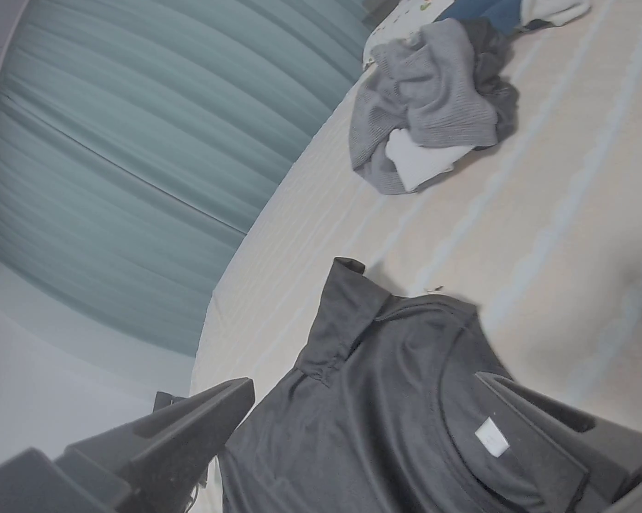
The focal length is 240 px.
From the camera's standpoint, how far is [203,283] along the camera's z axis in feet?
6.036

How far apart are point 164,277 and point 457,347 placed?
2.096 metres

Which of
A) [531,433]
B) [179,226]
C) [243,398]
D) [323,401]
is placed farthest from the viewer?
[179,226]

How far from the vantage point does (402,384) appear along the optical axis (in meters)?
0.175

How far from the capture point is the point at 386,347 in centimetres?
20.4

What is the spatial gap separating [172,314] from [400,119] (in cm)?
232.1

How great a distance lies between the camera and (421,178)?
246 millimetres

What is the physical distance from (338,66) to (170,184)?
1240mm

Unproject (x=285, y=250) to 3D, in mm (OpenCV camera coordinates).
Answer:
(-89, -15, 600)

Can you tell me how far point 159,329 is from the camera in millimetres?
2034

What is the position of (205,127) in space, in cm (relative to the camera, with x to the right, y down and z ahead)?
(-69.2, -74.8, 124.7)

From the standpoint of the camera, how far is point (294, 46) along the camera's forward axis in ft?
3.532

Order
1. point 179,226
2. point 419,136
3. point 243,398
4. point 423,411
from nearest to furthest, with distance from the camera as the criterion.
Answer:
point 243,398 < point 423,411 < point 419,136 < point 179,226

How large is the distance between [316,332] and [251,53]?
1.493 metres

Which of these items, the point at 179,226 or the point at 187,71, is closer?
the point at 187,71

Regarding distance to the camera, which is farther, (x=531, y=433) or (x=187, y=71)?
(x=187, y=71)

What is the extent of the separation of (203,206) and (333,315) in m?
1.549

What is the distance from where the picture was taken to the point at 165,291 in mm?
1819

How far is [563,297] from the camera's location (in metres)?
0.104

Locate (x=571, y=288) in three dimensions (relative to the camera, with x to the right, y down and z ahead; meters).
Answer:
(0.160, 0.020, 0.101)

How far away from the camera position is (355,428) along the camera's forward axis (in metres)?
0.182

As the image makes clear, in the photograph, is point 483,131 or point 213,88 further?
point 213,88

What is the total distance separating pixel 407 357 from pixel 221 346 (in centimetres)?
73.3
